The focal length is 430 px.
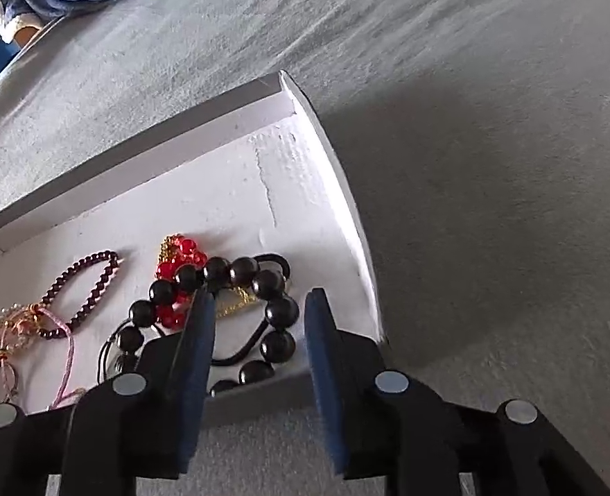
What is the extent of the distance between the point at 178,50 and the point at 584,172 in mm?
420

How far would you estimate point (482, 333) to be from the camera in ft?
0.525

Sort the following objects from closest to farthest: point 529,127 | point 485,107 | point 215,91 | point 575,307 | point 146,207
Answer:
point 575,307
point 529,127
point 485,107
point 146,207
point 215,91

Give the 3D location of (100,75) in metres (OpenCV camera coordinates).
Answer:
(-0.268, -0.224, 0.483)

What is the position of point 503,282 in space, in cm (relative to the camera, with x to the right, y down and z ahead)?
(8.5, 1.6, 16.9)

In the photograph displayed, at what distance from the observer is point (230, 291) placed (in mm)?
207

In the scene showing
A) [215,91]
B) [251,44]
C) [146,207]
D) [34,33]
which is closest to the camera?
[146,207]

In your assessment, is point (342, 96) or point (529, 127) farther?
point (342, 96)

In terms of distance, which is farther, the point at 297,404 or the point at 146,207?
the point at 146,207

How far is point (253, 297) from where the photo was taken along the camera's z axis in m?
0.200

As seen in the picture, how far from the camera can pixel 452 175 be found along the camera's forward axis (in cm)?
21.2

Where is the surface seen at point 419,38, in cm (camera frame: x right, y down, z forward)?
(9.5, -16.1, 30.0)

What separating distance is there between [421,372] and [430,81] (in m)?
0.193

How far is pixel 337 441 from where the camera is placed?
71mm

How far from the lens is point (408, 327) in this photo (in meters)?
0.173

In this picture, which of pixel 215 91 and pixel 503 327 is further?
pixel 215 91

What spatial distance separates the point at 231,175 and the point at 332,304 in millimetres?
116

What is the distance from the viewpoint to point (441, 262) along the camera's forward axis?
0.607ft

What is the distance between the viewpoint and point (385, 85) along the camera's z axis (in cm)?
27.6

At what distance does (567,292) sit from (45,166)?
0.458 metres

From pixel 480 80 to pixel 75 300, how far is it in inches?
11.79

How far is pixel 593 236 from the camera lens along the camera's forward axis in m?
0.162

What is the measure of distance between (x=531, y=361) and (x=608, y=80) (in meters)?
0.193
